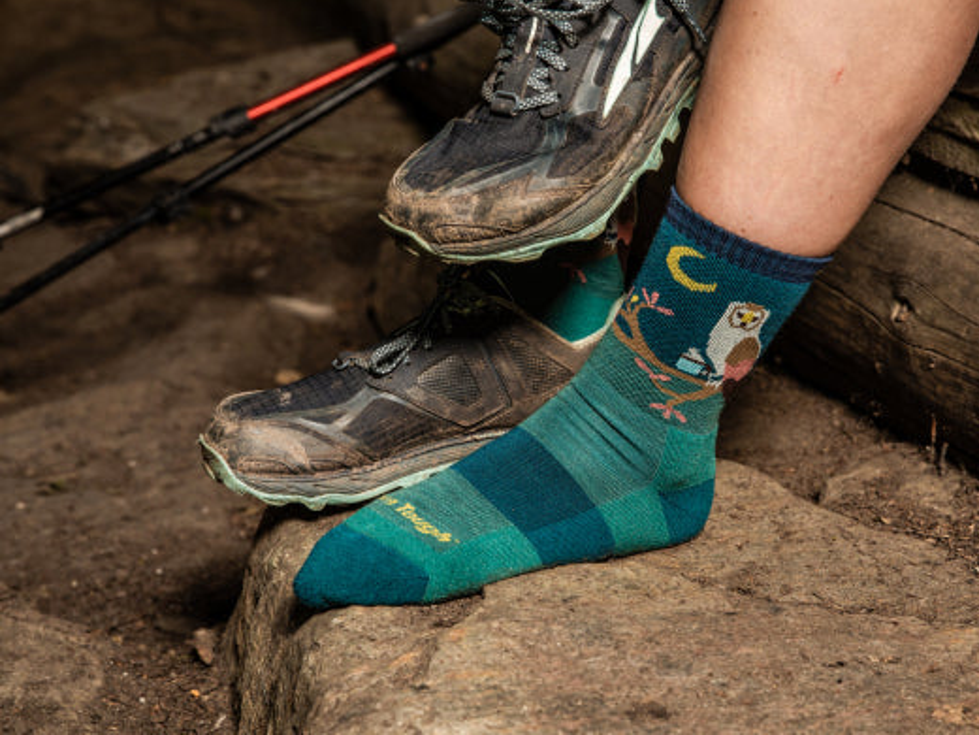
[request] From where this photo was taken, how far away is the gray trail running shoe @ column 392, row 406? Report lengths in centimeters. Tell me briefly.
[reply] 81.8 centimetres.
